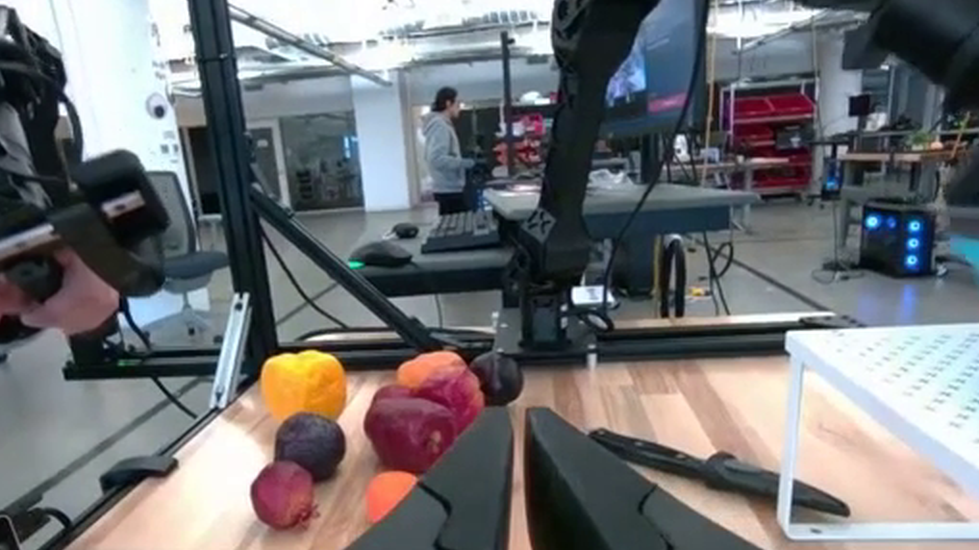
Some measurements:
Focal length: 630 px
Q1. From this photo, how wide is the red fruit at (x=285, y=506), in cm?
A1. 4.1 centimetres

Q2. Compute the depth of the dark purple fruit at (x=310, y=439) in camera coordinates. In cm, please.
A2. 50.6 centimetres

